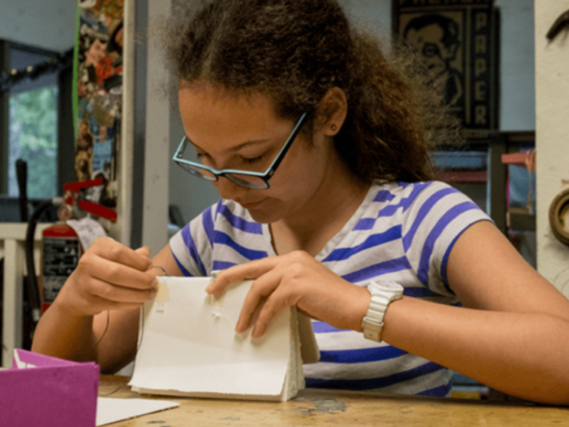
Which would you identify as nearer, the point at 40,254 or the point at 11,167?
the point at 40,254

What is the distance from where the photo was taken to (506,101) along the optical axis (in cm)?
466

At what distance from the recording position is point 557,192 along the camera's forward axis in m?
1.96

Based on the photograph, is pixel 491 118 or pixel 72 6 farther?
pixel 72 6

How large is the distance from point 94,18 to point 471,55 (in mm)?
2659

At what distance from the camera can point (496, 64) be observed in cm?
440

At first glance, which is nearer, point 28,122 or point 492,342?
point 492,342

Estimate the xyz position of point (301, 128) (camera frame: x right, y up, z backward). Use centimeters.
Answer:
(3, 13, -103)

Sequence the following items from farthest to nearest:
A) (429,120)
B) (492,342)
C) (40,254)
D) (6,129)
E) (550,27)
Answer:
(6,129), (40,254), (550,27), (429,120), (492,342)

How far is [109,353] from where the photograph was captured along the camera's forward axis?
1183mm

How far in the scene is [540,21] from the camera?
78.3 inches

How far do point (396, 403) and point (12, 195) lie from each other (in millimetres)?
5505

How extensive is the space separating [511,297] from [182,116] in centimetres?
54

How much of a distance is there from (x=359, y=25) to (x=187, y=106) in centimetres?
38

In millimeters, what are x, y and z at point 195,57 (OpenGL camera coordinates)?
(-130, 230, -1027)

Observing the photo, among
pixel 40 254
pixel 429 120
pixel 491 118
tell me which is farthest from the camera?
pixel 491 118

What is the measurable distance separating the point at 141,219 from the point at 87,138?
33cm

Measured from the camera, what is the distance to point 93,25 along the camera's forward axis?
2.33 m

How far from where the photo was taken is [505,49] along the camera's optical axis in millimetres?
4622

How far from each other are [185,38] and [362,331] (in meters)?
0.55

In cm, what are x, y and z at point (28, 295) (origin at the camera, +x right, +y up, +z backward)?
(-91, -29, -253)

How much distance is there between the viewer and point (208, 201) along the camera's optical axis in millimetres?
3963

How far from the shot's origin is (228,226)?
125cm
